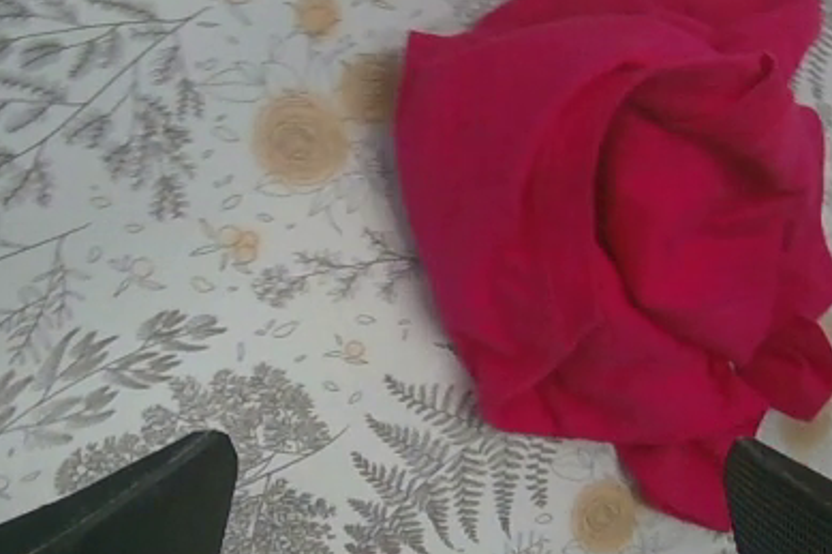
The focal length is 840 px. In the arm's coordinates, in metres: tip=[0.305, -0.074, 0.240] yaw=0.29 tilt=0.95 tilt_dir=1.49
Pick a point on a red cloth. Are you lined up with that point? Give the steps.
Red cloth: at (555, 268)
Going straight down, the gripper lands at: (235, 385)
Error right in the image ≈ 0.112 m
Error up in the image ≈ 0.048 m
Image right, in the arm's axes = (cos(yaw), sin(yaw)) = (cos(0.29), sin(0.29)) = (0.958, 0.286)
Image up, in the arm's axes = (-sin(yaw), cos(yaw)) = (-0.286, 0.958)
Move = error right * image right + error up * image up = 0.112 * (0.958, 0.286) + 0.048 * (-0.286, 0.958) = (0.094, 0.078) m
New position = tip + move = (0.305, -0.074) + (0.094, 0.078) = (0.399, 0.004) m
Distance to move = sqrt(0.094^2 + 0.078^2) = 0.122 m
Lined up (within 0.02 m)? 0.122 >= 0.02, so no
